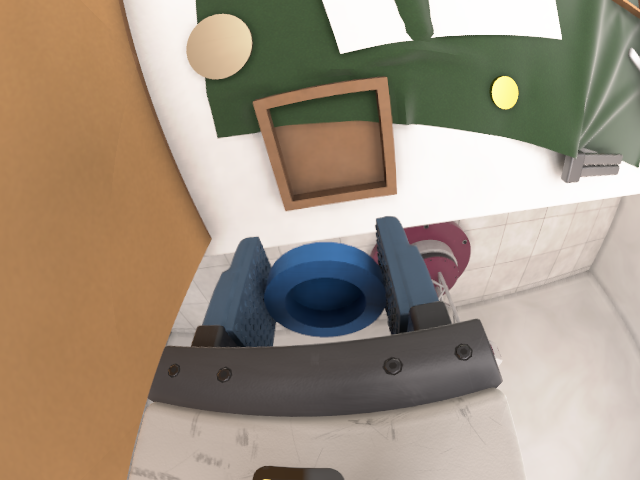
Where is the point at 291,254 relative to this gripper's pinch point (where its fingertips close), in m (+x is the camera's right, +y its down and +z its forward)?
(-0.013, -0.003, -0.024)

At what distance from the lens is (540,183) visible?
0.263 meters

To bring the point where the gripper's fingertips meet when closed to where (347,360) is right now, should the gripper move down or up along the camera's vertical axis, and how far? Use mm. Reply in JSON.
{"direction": "down", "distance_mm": 21}

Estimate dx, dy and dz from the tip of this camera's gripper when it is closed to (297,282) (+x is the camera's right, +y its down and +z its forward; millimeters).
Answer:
(-10, 9, -25)

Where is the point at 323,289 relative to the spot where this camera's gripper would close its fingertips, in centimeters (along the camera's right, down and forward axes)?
(0.0, 1.5, -0.6)

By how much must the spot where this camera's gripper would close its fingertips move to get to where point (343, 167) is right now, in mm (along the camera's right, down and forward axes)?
(22, -82, 133)

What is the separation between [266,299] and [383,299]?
5.1 cm

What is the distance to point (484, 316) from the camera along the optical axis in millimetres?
1489

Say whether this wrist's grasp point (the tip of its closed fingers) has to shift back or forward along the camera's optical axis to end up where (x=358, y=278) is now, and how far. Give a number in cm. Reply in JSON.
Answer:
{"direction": "back", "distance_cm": 2.7}

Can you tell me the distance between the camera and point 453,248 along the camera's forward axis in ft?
4.055

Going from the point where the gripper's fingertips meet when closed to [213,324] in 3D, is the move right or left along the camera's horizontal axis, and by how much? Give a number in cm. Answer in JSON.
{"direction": "left", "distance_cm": 3.8}

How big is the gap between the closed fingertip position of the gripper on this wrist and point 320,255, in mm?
30

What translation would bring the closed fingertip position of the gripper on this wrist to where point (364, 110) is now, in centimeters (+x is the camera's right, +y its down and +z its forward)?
(3.9, -12.7, 9.3)

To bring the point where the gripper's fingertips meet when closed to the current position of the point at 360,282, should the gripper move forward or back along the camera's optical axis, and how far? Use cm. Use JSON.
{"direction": "back", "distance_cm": 2.6}

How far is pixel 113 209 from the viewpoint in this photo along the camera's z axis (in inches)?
6.58

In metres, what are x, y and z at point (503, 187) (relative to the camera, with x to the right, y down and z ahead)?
(0.226, -0.065, 0.272)

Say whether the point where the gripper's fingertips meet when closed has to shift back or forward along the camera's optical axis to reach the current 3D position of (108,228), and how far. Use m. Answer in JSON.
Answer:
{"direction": "forward", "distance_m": 0.029}

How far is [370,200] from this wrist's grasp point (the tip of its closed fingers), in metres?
0.177

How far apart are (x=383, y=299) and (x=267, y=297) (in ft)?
0.165

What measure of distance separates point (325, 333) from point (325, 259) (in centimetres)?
5.0
